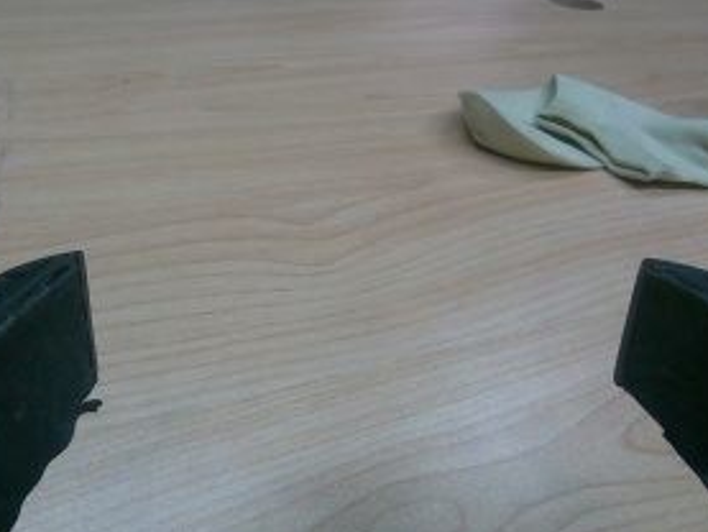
From the viewpoint of this photo, point (19, 170) is 0.226 m away.
The depth of point (277, 464) is 0.138 m.
Looking through the camera, point (226, 21) is about 0.406 m away.
The estimated depth of point (205, 410) from the camera is 0.148 m.
Between point (604, 29) and point (492, 126), the one that lies farther from the camera is point (604, 29).
Relative to the camera, point (108, 315) sits at a depth of 0.169 m.
